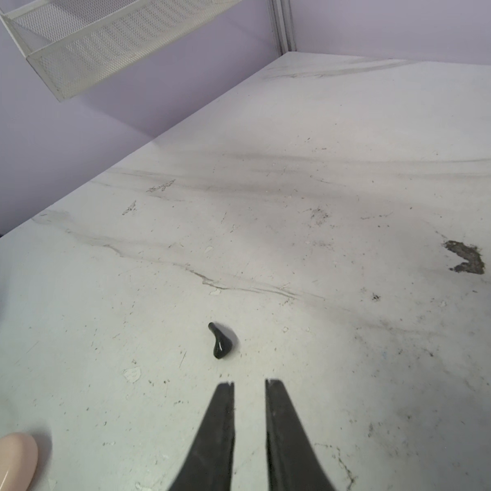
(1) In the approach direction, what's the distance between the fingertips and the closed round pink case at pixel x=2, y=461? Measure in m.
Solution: 0.047
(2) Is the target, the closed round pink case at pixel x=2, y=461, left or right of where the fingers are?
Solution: left
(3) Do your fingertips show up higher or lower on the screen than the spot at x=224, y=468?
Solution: higher
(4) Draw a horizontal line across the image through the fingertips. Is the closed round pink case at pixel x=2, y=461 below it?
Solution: yes
